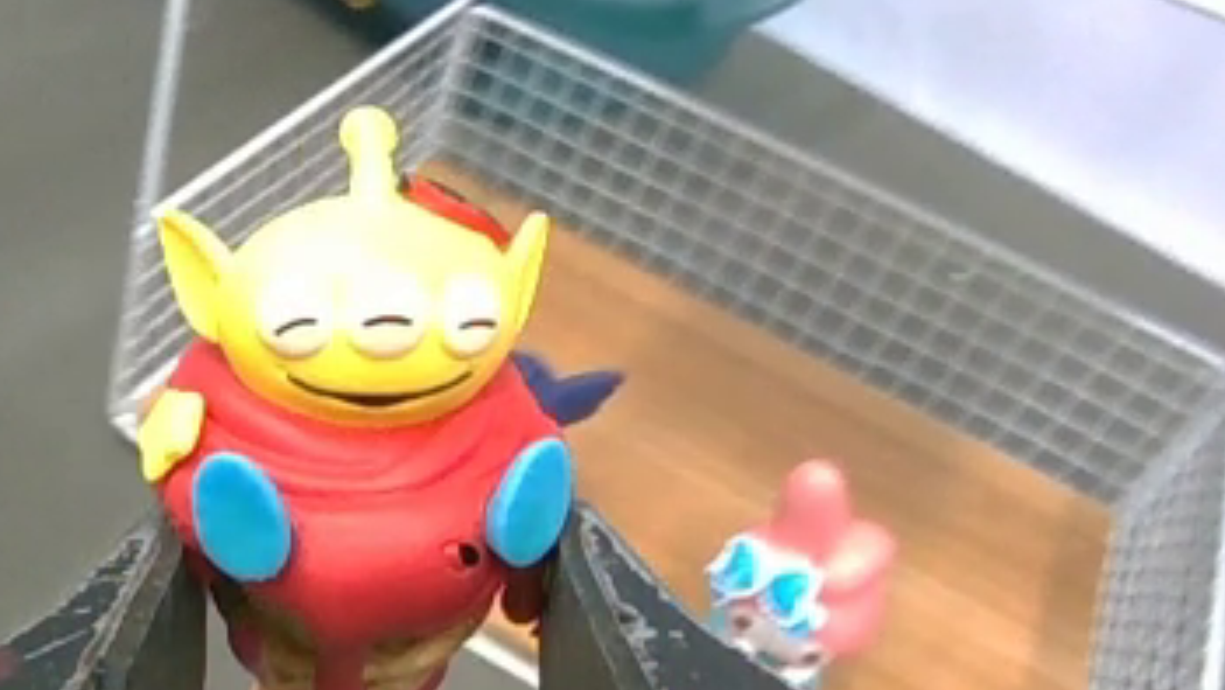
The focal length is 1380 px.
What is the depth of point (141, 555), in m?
0.122
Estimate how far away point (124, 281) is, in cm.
47.8
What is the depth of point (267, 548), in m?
0.120
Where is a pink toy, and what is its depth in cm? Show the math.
Position in the image: (803, 583)
Opposite edges: (753, 529), (873, 636)
Span in the image = √((873 - 753)² + (636 - 529)²) = 161 px
True span ≈ 4.2 cm
Depth = focal length × true span / span in the image = 1380 × 4.2 / 161 = 36.0 cm
